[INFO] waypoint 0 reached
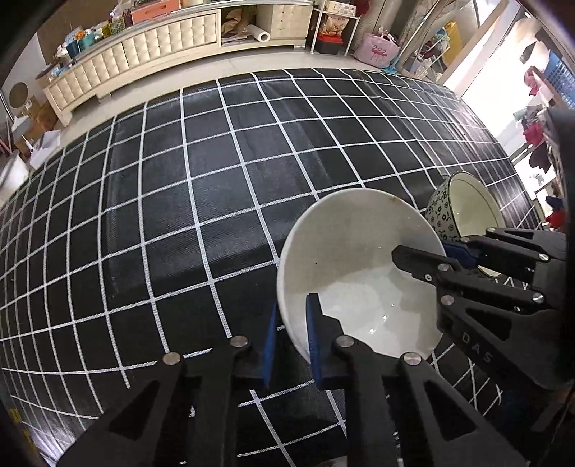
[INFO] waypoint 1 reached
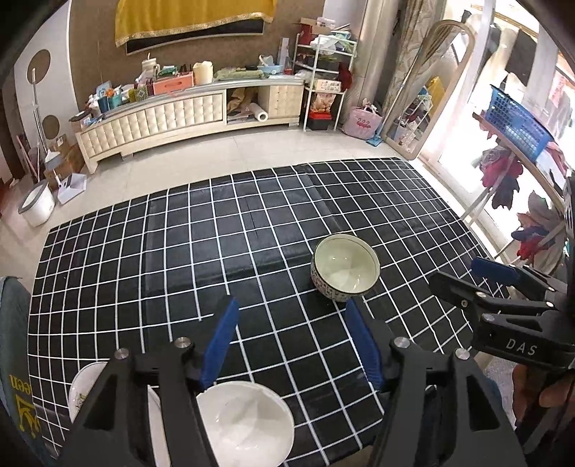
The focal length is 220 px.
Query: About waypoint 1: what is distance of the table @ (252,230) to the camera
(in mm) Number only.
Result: 376
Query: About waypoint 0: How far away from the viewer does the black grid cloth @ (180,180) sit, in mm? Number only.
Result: 165
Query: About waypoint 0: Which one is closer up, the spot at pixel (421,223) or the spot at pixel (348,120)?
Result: spot at pixel (421,223)
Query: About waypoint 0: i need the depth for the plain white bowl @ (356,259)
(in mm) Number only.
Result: 149
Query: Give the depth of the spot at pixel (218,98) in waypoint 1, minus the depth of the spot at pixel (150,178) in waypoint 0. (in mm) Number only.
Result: 977
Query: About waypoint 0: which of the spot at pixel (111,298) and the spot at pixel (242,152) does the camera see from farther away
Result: spot at pixel (242,152)
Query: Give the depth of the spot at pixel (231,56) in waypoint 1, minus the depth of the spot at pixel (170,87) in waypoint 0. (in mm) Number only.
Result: 350
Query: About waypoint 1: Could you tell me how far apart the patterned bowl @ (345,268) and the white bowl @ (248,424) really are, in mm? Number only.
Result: 268
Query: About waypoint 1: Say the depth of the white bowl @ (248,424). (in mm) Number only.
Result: 190
